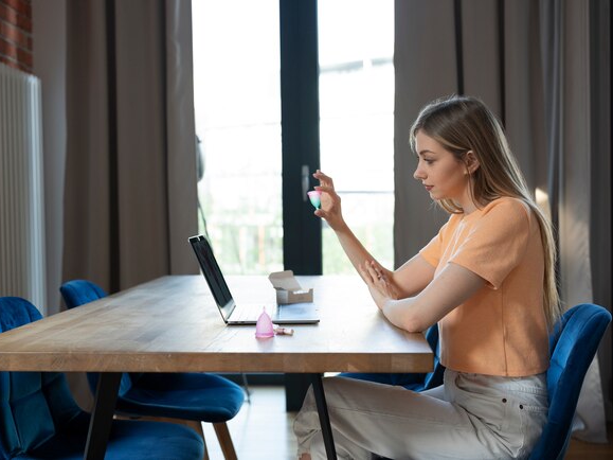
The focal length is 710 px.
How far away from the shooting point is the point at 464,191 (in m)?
1.71

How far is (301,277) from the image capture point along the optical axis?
2.87 meters

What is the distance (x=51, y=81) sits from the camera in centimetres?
364

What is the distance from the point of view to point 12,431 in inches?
63.8

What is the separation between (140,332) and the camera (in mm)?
1569

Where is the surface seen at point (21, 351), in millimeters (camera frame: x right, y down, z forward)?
(-548, 233, 1383)

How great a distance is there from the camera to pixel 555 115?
10.8 feet

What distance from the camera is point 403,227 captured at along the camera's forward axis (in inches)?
133

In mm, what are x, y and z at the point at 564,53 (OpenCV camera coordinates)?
(1173, -800, 3228)

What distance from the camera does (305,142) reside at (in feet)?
12.0

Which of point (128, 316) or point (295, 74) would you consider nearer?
point (128, 316)

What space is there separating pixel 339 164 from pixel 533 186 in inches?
38.3

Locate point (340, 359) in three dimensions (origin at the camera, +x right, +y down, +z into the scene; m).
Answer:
(0.06, 0.25, 1.35)

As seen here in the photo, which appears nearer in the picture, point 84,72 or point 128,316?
point 128,316

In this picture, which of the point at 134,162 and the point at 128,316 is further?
the point at 134,162

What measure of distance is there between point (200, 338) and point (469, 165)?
729 mm

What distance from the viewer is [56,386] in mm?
1878

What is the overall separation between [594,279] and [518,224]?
6.85ft

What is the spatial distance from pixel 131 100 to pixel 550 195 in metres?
2.07

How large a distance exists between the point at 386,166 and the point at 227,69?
38.9 inches

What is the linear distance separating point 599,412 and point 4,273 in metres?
2.72
